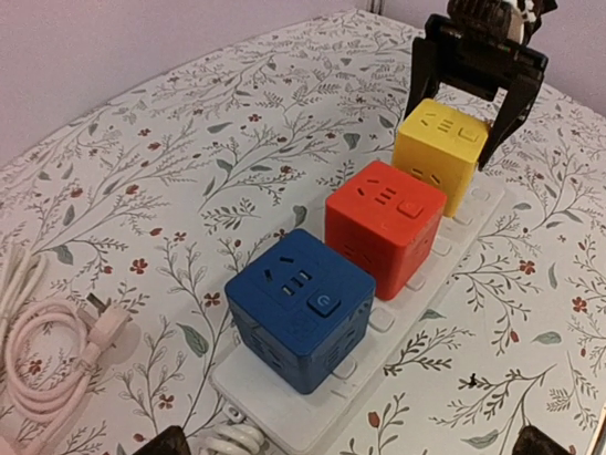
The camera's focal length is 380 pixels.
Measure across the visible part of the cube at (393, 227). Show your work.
Real size ≈ 7.6 cm
Edges: (347, 182), (425, 259)
Apparent size = √((425 − 347)² + (259 − 182)²) = 110 px
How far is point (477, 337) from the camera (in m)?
0.280
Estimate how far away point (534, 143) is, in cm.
45.9
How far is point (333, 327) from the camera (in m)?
0.178
